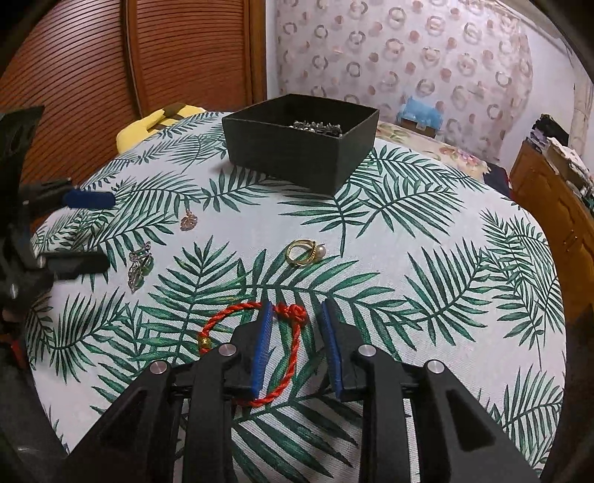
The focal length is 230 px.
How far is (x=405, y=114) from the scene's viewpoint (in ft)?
4.890

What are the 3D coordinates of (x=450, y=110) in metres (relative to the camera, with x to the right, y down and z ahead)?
(1.278, -1.158, 1.293)

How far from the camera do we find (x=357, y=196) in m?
0.198

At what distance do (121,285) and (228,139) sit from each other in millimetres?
172

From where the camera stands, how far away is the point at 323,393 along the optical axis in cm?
10.0

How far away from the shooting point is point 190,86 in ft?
2.519

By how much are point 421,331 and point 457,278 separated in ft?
0.191

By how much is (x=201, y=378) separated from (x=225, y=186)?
18.4cm

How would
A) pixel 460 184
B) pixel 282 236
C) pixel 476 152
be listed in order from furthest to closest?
pixel 476 152 > pixel 460 184 > pixel 282 236

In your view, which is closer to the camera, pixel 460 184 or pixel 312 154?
pixel 312 154

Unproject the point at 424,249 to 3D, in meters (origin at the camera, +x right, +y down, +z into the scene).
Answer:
(0.100, -0.001, 0.158)

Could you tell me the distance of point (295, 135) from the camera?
16.8 centimetres

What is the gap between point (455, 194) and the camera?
0.686 ft

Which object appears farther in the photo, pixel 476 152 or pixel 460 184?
pixel 476 152

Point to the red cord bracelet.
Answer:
[289, 356]

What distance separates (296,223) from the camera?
0.176 m

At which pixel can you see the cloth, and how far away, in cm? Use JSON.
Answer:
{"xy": [427, 353], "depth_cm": 10.9}

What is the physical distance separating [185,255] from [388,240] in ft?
0.500

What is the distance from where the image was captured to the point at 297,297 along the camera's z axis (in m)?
0.136
